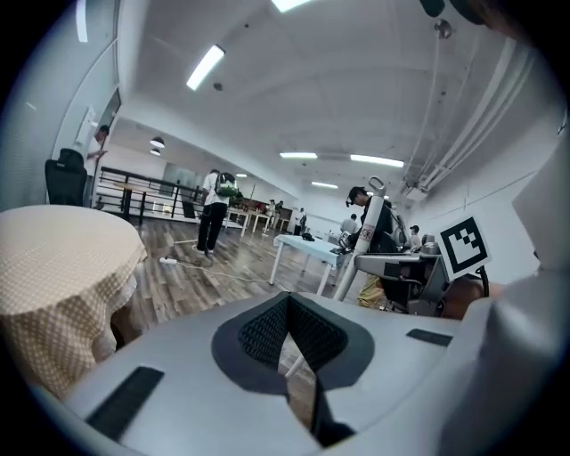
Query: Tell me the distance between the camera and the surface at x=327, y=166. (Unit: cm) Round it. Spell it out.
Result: Five hundred centimetres.
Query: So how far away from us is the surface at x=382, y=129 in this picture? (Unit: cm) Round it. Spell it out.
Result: Two hundred thirty-two centimetres.
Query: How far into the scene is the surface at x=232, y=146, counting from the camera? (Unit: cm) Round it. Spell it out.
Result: Three hundred sixty-nine centimetres.
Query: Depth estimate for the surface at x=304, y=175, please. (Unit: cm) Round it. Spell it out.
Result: Six hundred thirty centimetres.
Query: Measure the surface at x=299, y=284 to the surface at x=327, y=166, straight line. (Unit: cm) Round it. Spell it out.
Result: Four hundred sixty-four centimetres.
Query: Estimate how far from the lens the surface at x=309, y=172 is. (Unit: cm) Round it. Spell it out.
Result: Six hundred five centimetres.
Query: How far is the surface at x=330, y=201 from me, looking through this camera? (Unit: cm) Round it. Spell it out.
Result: Six hundred twenty-one centimetres.
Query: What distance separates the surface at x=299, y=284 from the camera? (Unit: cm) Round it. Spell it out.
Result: Two hundred sixteen centimetres.
